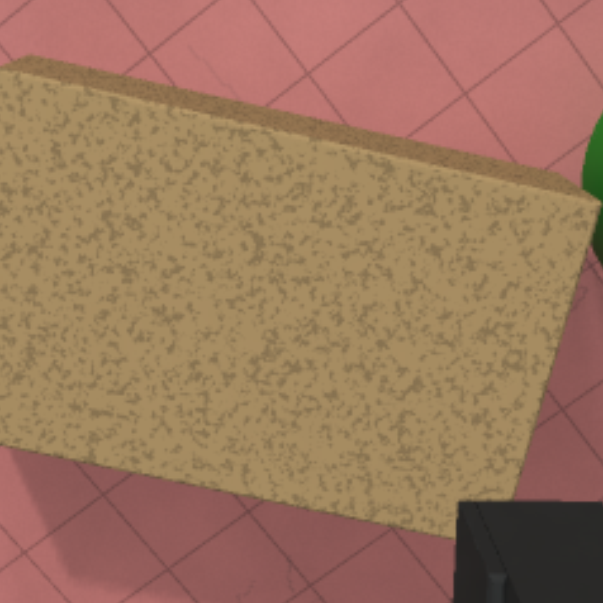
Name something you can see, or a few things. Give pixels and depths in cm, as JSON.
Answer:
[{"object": "box", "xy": [257, 297], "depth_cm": 23.7}]

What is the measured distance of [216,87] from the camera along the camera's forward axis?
26.2 cm

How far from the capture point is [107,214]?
23.1 cm

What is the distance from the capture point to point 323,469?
24.6 centimetres

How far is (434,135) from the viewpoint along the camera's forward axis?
26.6 cm
